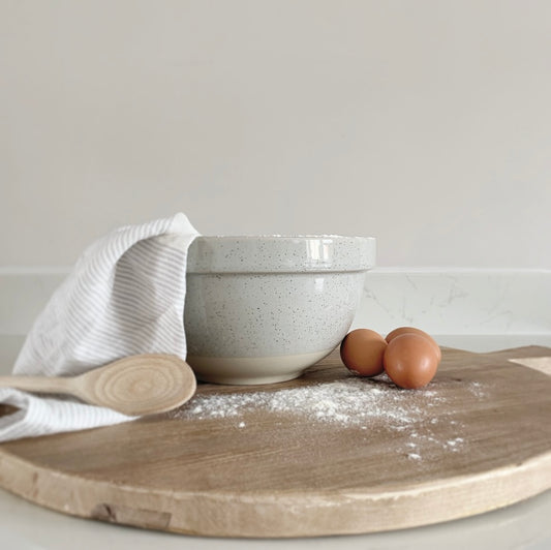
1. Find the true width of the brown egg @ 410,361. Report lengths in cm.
~4.5 centimeters.
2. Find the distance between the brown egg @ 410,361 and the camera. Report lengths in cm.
~72.1 centimeters.
